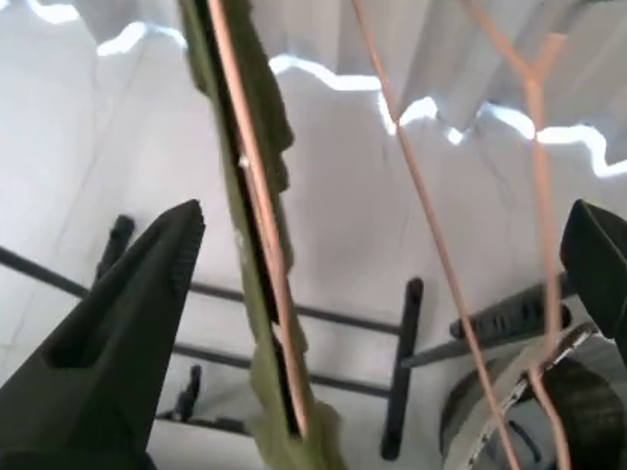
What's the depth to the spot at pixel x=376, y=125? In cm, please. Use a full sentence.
The spot at pixel x=376, y=125 is at a depth of 129.4 cm.
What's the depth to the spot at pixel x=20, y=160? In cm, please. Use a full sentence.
The spot at pixel x=20, y=160 is at a depth of 125.4 cm.
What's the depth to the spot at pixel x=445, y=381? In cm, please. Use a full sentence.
The spot at pixel x=445, y=381 is at a depth of 109.8 cm.
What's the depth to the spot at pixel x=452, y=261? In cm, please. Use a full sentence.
The spot at pixel x=452, y=261 is at a depth of 119.4 cm.
